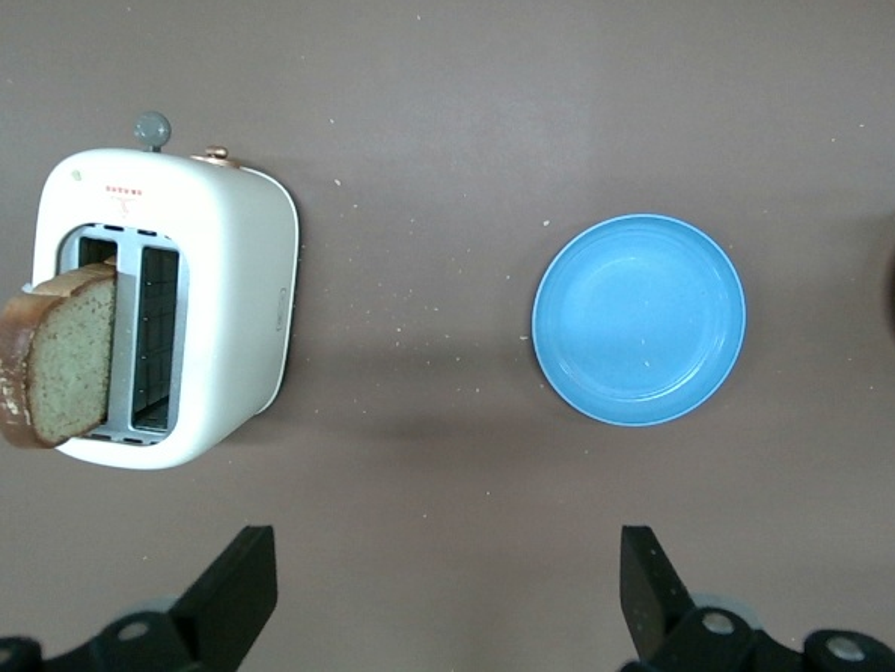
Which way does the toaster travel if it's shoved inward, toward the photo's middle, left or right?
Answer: Right.
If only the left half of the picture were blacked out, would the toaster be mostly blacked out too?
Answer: Yes.
